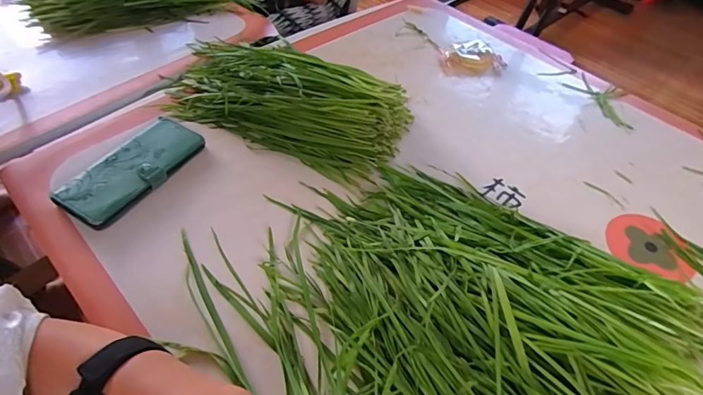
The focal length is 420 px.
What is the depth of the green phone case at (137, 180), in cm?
49.1
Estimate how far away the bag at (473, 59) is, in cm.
70.9
